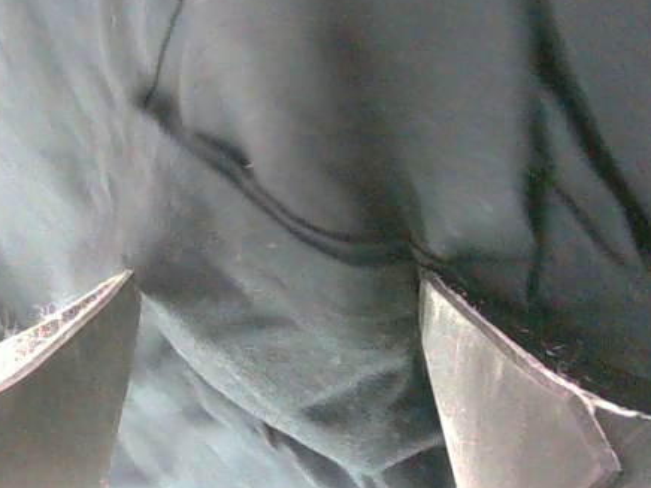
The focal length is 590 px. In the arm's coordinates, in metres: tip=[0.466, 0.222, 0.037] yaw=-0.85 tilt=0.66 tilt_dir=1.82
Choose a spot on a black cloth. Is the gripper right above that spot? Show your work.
Black cloth: pixel (281, 79)
Where the gripper would land: (279, 288)
Error right in the image ≈ -0.001 m
Error up in the image ≈ 0.054 m
Image right, in the arm's axes = (cos(yaw), sin(yaw)) = (cos(-0.85), sin(-0.85)) = (0.660, -0.751)
Image up, in the arm's axes = (-sin(yaw), cos(yaw)) = (0.751, 0.660)
Move = error right × image right + error up × image up = -0.001 × (0.660, -0.751) + 0.054 × (0.751, 0.660) = (0.040, 0.036) m
Target = tip + move = (0.466, 0.222) + (0.040, 0.036) = (0.506, 0.258) m
Distance to move = √(0.040² + 0.036²) = 0.054 m
Lined up (within 0.02 m)? 0.054 ≥ 0.02, so no
